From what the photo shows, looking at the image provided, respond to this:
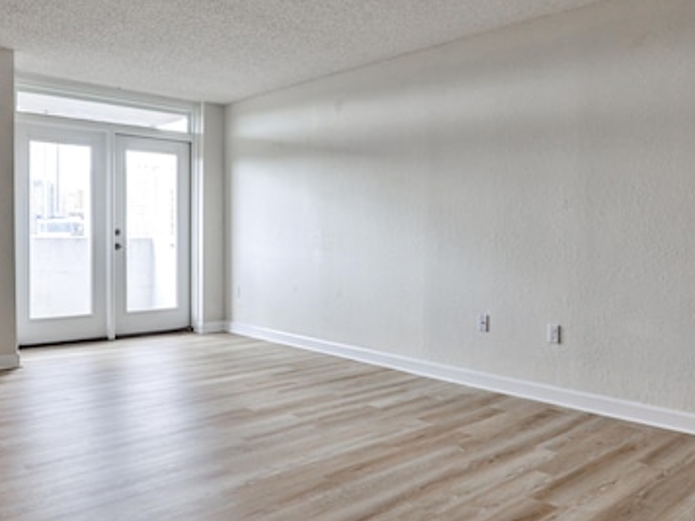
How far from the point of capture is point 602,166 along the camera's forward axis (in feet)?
12.5

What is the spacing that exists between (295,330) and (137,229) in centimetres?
206

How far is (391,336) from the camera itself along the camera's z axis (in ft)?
17.1

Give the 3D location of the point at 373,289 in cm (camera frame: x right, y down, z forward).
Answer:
(23, 25, 537)

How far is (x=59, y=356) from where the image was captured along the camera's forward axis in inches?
221

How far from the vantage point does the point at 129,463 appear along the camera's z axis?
3.00 metres

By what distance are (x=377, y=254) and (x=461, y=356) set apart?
1.18 metres

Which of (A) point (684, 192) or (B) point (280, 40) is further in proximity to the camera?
(B) point (280, 40)

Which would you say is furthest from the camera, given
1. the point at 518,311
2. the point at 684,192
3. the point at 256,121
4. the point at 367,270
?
the point at 256,121

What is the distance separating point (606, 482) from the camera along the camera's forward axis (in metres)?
2.75

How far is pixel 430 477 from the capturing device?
283 centimetres

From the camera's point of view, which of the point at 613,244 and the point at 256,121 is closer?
the point at 613,244

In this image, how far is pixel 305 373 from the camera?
4939 millimetres

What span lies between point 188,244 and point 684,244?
521 cm

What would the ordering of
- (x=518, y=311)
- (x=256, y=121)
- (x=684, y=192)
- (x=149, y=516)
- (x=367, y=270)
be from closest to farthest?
(x=149, y=516) → (x=684, y=192) → (x=518, y=311) → (x=367, y=270) → (x=256, y=121)

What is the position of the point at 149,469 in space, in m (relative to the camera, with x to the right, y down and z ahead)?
(-0.92, 0.97, 2.93)

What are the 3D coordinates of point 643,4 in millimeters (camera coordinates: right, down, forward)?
(1763, -1523, 3640)

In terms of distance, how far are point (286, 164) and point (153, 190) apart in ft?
5.17

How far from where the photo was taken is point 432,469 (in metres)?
2.92

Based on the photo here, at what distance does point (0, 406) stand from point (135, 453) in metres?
1.42

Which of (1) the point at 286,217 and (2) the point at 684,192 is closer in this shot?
(2) the point at 684,192

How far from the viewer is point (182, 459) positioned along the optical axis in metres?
3.05

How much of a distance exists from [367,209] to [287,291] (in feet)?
4.65
